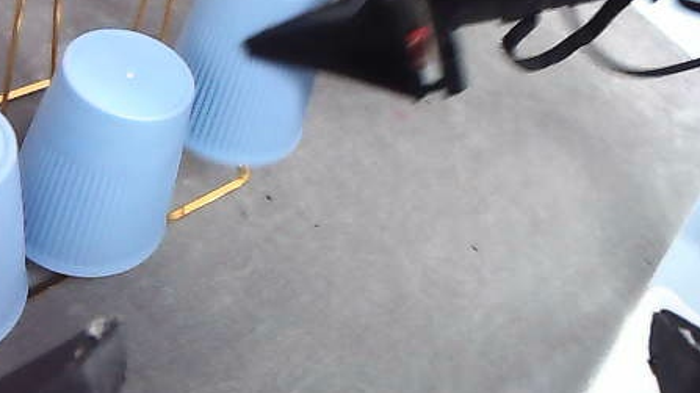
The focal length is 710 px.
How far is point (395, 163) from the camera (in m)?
0.571
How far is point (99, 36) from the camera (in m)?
0.322
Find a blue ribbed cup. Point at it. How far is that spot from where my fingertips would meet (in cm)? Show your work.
Where the fingertips would meet: at (394, 336), depth ≈ 12.3 cm
Blue ribbed cup: at (101, 155), depth ≈ 31.3 cm
Forward = object depth − fingertip depth = 31.3 − 12.3 = 19.0 cm
Right of the fingertips ≈ -12.7 cm
Down from the fingertips ≈ -3.4 cm
Straight-line distance = √(forward² + right² + down²) = √(19.0² + (-12.7)² + (-3.4)²) = 23.1 cm
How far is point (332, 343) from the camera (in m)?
0.450
